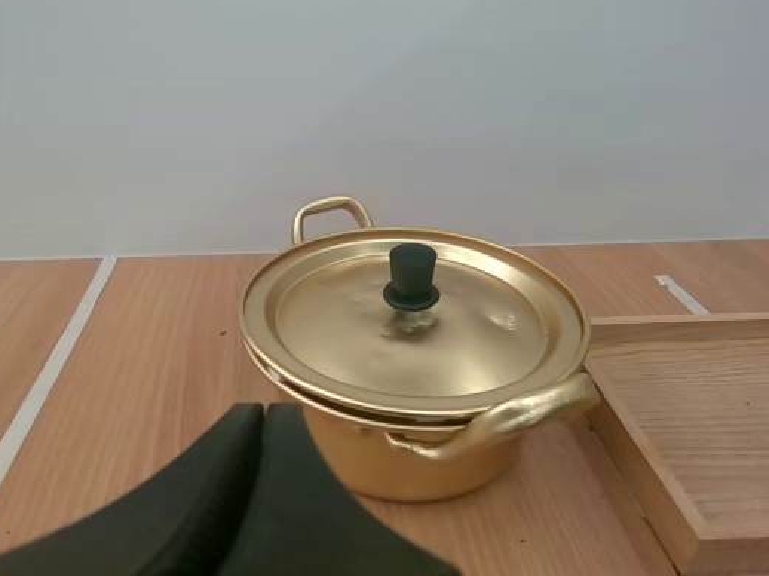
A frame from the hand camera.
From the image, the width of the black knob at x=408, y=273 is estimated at 20 mm.
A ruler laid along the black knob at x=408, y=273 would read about 32 mm.
